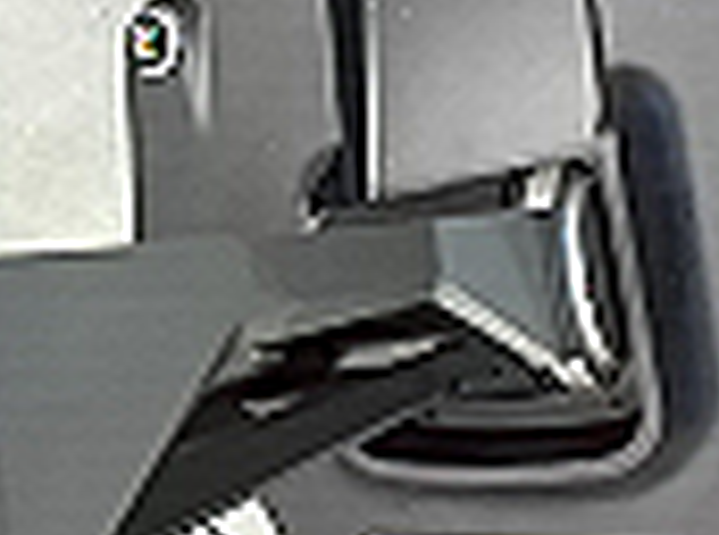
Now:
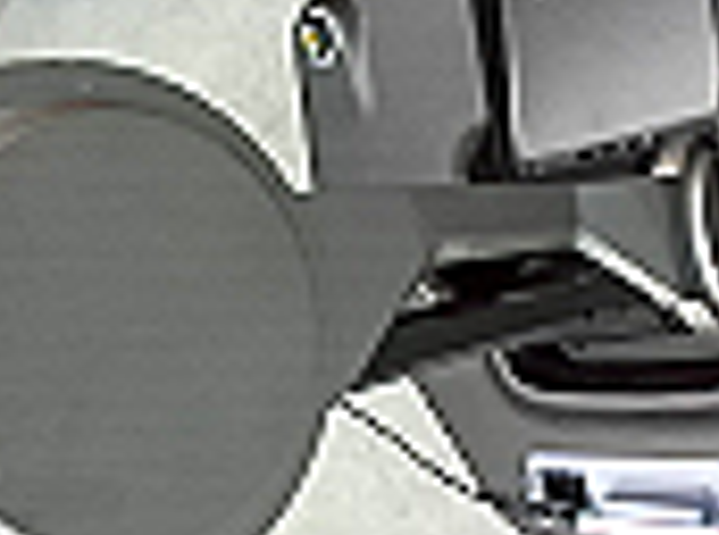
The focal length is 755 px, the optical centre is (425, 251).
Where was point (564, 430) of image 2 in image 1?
[407, 510]
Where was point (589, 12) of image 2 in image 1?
[458, 33]
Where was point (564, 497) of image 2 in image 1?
out of view
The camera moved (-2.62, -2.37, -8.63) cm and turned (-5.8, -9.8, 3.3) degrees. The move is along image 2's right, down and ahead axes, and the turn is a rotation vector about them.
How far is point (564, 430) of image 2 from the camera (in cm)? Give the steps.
Same point in image 1: (407, 510)
Lens distortion: small
With the camera's turn undone = (407, 510) rotated by (5.8, 9.8, -3.3) degrees = (548, 427)
Disparity in x = 548 - 564 = -16 px
Pixels from centre = 548 - 425 = 123 px
Depth = (focal length * move right - pixels from centre * move ahead) / disparity = (755 * (-2.62) - 123 * (-8.63)) / (-16) = (-1978.1 - (-1061.49)) / (-16) = -916.61 / (-16) = 57.3 cm
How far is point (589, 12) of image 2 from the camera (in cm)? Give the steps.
Same point in image 1: (458, 33)
Lens distortion: small
With the camera's turn undone = (458, 33) rotated by (5.8, 9.8, -3.3) degrees = (578, -64)
Disparity in y = -64 - 12 = -76 px
Pixels from centre = -64 - 251 = -315 px
Depth = (focal length * move down - pixels from centre * move ahead) / disparity = (755 * (-2.37) - (-315) * (-8.63)) / (-76) = (-1789.35 - 2718.45) / (-76) = -4507.8 / (-76) = 59.3 cm
